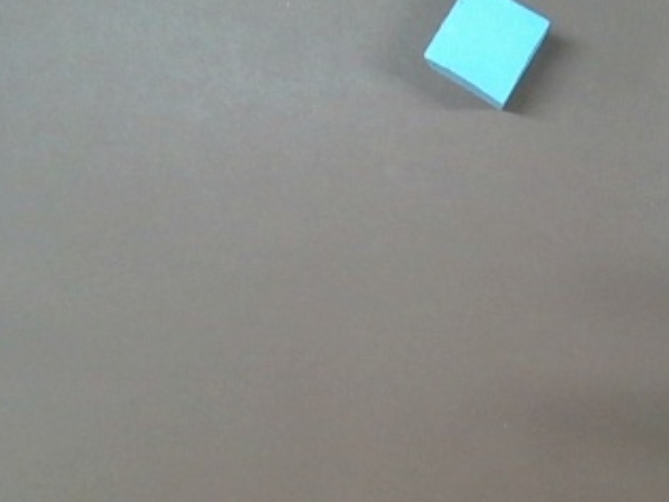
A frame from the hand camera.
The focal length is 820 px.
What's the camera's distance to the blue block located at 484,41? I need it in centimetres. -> The blue block located at 484,41 sits about 51.8 centimetres away.
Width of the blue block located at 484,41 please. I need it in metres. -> It measures about 0.061 metres.
